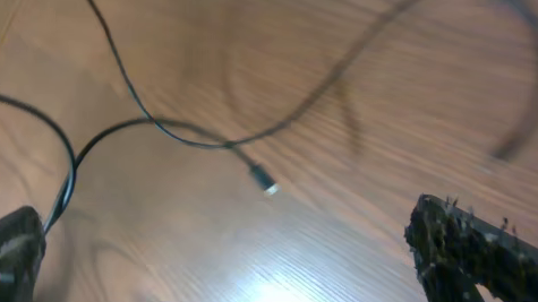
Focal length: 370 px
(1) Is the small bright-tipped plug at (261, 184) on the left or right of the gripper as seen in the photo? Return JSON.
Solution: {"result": "right"}
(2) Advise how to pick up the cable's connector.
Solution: Grip the dark plug body gently, not the metal tip
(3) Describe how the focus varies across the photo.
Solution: Centre fairly sharp, top right blurry
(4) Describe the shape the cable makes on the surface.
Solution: Long, loose curves that cross over
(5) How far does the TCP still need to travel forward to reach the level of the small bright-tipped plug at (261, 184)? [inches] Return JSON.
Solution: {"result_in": 10.5}
